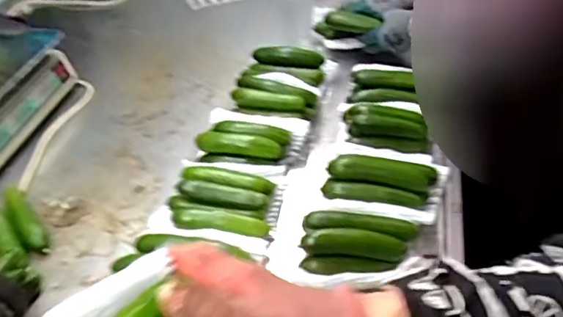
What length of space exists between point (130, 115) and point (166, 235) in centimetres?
36.3

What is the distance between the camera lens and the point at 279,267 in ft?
2.15

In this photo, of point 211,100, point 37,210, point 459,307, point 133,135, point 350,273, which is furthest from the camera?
point 211,100

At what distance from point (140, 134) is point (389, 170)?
0.42 meters

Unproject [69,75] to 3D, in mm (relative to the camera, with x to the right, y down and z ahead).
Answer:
(-385, -150, 937)

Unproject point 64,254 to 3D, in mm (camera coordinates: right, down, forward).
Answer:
(-286, 126, 678)

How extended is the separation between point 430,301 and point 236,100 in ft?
2.02

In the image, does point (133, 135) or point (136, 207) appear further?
point (133, 135)

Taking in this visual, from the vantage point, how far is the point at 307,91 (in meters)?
0.86

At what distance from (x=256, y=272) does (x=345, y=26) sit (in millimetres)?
782

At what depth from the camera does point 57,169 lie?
0.80 meters

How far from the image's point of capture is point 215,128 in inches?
29.81

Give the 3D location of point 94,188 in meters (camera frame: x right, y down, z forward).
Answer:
(-0.279, 0.046, 0.773)

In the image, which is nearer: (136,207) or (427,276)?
(427,276)

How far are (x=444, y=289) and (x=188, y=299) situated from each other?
0.494 feet

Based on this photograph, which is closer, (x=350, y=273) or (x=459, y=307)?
(x=459, y=307)

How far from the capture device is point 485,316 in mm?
296

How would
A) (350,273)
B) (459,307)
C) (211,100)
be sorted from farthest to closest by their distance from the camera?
(211,100)
(350,273)
(459,307)

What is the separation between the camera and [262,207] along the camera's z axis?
67.5cm

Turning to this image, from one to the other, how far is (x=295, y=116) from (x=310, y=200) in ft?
0.56

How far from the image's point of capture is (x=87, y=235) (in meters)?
0.70

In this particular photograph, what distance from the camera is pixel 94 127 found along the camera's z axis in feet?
3.01

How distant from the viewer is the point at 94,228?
716 mm
